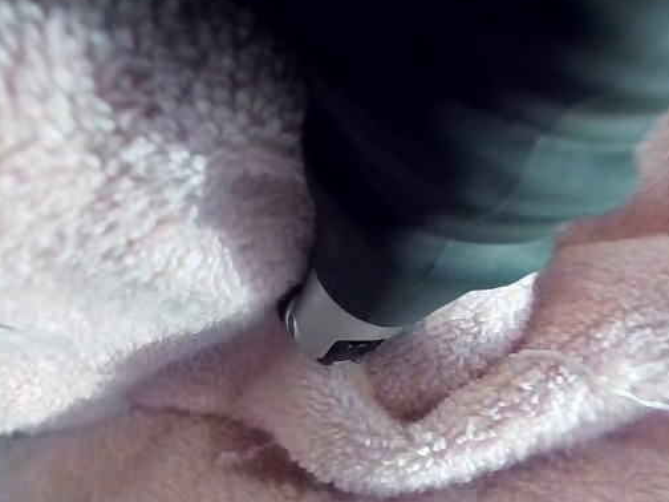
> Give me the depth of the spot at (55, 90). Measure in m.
0.062 m from the camera.
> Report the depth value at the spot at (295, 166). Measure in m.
About 0.080 m from the camera.
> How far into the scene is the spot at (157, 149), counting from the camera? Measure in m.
About 0.072 m from the camera.
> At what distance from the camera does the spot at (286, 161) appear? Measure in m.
0.079 m from the camera.
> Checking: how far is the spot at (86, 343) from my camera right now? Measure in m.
Approximately 0.086 m.
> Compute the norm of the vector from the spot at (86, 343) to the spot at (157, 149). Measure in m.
Estimated: 0.046 m.
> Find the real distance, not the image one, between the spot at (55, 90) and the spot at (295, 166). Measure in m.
Just about 0.039 m.
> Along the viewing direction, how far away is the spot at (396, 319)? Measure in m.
Approximately 0.075 m.
